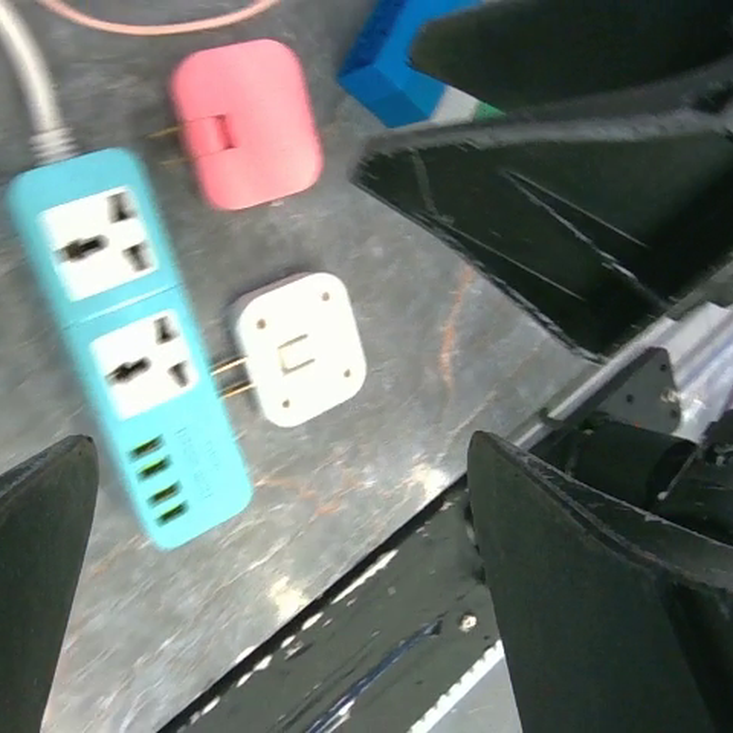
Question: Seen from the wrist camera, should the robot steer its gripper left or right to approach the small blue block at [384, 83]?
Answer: right

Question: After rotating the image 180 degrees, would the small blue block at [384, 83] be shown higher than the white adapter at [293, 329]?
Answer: no

